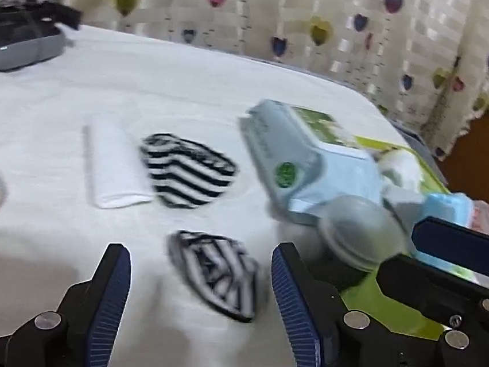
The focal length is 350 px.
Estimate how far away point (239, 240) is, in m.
0.275
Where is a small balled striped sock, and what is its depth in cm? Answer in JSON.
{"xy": [217, 275], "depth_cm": 21.6}
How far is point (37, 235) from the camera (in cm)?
22.8
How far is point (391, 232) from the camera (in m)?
0.234
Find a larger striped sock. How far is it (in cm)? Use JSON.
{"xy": [189, 169], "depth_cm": 27.1}
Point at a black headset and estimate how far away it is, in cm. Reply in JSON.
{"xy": [11, 40], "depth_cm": 37.0}
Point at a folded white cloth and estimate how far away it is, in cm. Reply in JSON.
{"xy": [114, 166], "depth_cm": 27.7}
